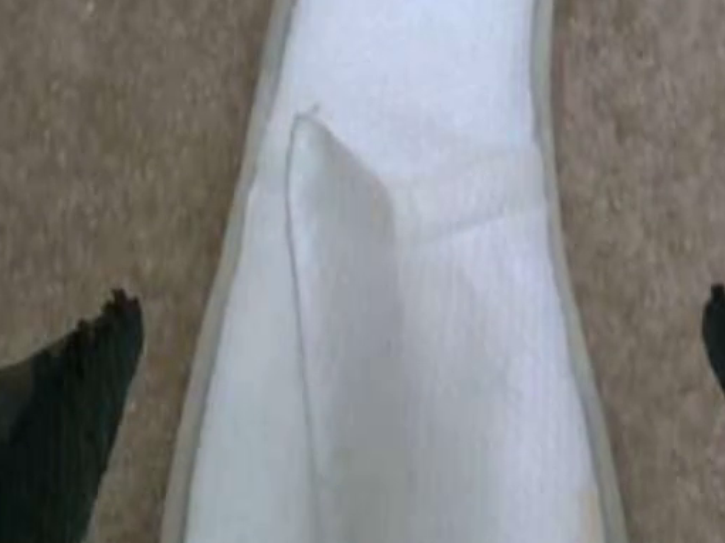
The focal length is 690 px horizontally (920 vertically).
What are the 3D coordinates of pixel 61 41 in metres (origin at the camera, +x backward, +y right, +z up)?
(-0.242, -0.103, 0.059)

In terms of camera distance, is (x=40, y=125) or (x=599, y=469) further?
(x=40, y=125)

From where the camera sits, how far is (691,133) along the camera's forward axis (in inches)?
8.78

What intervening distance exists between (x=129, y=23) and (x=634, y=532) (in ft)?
0.663

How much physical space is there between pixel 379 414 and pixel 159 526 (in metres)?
0.066

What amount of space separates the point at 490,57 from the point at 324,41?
0.156ft

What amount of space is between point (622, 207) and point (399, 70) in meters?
0.077

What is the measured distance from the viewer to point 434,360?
0.539 ft

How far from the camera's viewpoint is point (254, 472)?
161 millimetres

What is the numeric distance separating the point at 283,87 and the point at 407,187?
0.047 metres

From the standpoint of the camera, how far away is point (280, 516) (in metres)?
0.155

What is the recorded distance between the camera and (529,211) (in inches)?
7.48

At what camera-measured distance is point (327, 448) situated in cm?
15.7

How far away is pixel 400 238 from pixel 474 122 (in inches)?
1.42

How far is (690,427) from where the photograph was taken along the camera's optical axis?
188mm

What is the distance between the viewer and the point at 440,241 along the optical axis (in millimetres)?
176

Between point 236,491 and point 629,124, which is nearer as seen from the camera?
point 236,491

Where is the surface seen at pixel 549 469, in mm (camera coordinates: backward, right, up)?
(-158, 44, -34)

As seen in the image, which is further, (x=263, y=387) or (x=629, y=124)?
(x=629, y=124)

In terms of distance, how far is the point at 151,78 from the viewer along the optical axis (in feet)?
0.772

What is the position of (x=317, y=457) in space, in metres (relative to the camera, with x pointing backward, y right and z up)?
(-0.157, -0.010, -0.032)
